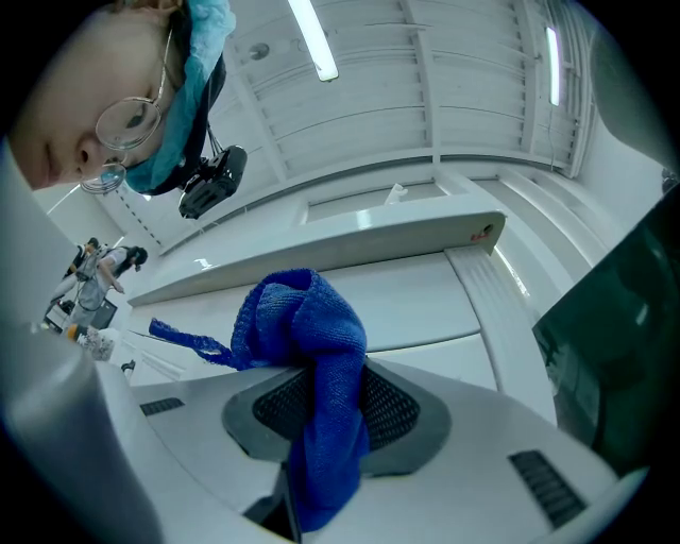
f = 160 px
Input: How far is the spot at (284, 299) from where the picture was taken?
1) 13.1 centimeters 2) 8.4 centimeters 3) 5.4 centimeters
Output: 2
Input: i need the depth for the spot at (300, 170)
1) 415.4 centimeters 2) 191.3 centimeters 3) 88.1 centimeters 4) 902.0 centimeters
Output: 2
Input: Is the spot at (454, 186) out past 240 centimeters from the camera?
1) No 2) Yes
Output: 1
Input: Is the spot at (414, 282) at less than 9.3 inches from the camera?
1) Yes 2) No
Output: 1
